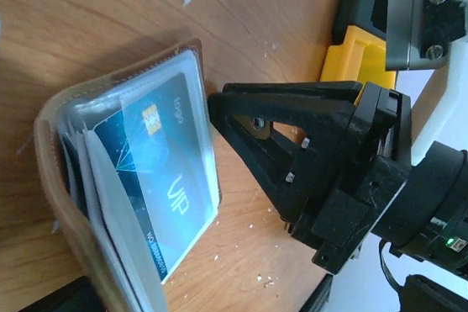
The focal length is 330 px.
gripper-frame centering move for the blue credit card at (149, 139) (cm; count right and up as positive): -3.9, 3.0
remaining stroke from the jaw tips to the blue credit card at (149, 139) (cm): 5.1
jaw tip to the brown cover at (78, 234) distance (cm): 4.9
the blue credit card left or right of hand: left
